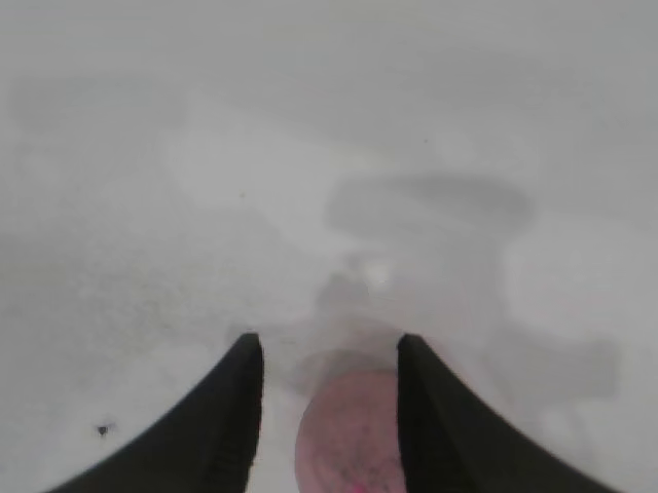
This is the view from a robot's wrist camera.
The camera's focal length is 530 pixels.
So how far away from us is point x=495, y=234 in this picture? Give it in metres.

0.240 metres

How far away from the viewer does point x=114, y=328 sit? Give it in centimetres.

27.4 centimetres

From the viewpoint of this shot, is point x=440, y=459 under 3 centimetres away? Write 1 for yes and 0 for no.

0

